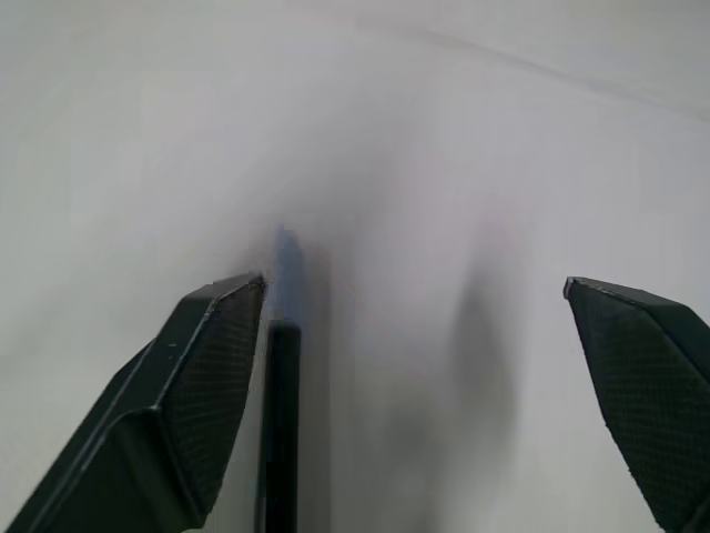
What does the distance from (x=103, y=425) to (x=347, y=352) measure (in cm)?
8.2

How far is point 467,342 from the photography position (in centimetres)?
13.8

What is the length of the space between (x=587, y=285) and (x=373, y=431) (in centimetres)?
6.6

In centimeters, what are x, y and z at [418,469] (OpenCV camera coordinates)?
(1.8, 5.5, 11.7)

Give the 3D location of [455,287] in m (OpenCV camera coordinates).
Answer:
(0.035, 0.007, 0.147)

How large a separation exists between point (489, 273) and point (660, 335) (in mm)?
84

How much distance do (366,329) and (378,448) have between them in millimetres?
35

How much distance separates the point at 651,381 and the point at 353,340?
79 mm

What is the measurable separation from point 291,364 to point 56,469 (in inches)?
2.94

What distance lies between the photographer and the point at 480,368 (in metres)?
0.134

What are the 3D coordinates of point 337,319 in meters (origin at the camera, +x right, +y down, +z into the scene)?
(-0.004, 0.017, 0.135)

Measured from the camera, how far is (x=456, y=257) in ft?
0.505

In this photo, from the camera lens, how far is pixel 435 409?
12.5 cm

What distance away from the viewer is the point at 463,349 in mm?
136

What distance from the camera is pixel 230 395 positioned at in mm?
78

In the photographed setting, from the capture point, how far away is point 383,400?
124 millimetres

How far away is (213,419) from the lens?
7.1 centimetres

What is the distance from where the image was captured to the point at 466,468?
118mm

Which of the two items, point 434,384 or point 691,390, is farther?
point 434,384

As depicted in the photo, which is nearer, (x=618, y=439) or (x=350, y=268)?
(x=618, y=439)

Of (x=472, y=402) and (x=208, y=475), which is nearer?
(x=208, y=475)
